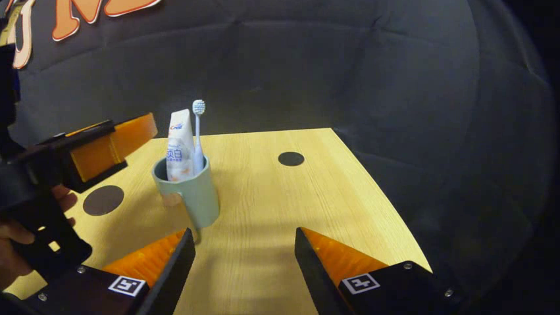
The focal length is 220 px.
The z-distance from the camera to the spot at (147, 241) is 22.9 centimetres.
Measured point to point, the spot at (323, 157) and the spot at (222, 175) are 21.1 centimetres apart.
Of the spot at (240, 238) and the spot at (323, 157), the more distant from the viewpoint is the spot at (323, 157).
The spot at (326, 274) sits 9.5 centimetres from the camera.
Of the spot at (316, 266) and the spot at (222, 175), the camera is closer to the spot at (316, 266).
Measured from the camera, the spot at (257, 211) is 30.4 centimetres away.
